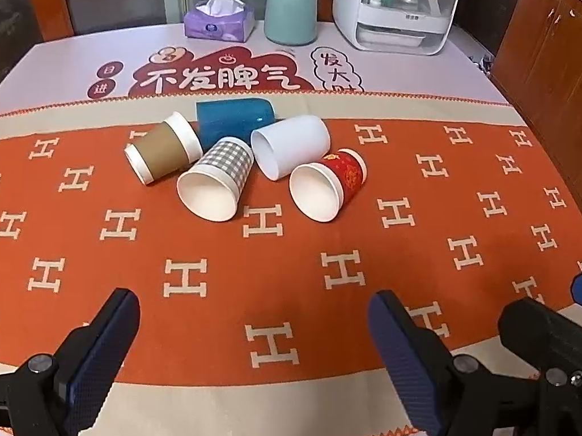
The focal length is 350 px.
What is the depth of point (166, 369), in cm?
30.9
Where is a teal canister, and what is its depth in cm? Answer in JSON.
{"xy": [291, 11], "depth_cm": 63.7}
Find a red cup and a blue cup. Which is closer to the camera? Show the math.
Red cup: pixel (322, 185), depth ≈ 39.7 cm
Blue cup: pixel (228, 116), depth ≈ 45.4 cm
Compare the depths: 39.7 < 45.4
Answer: red cup
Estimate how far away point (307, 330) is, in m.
0.340
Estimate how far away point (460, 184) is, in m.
0.469
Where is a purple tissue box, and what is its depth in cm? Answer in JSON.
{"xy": [237, 26], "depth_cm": 67.7}
